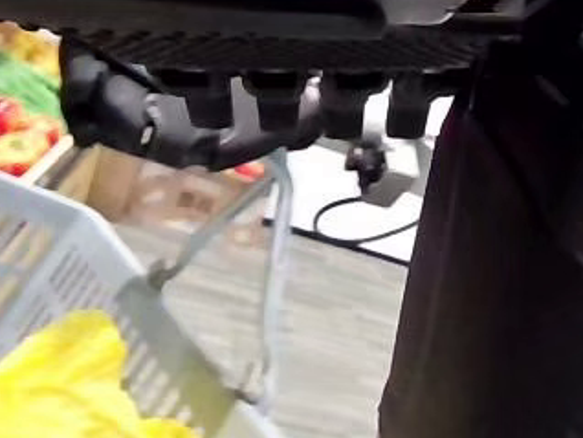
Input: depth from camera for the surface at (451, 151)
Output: 7.1 cm
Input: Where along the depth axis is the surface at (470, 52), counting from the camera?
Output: 7.1 cm
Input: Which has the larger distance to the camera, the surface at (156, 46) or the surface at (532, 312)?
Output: The surface at (156, 46)
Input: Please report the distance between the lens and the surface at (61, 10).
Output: 6.1 cm
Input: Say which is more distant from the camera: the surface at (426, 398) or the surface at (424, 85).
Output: The surface at (424, 85)
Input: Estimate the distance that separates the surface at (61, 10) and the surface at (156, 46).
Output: 1.6 cm
